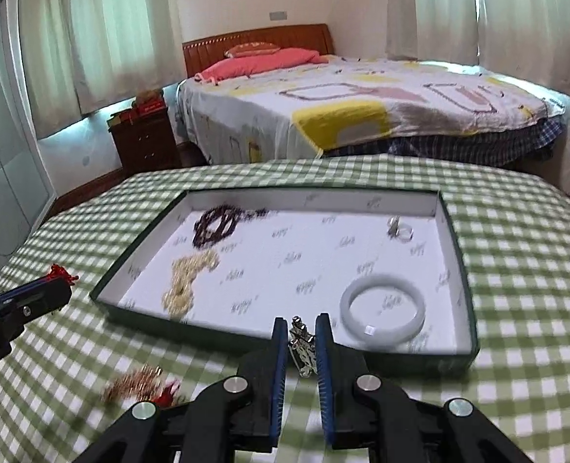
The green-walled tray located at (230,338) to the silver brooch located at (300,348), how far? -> 7.5 cm
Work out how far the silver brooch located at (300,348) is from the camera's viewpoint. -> 14.0 cm
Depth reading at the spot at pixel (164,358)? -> 21.9 cm
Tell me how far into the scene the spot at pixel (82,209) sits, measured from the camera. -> 53.7 cm
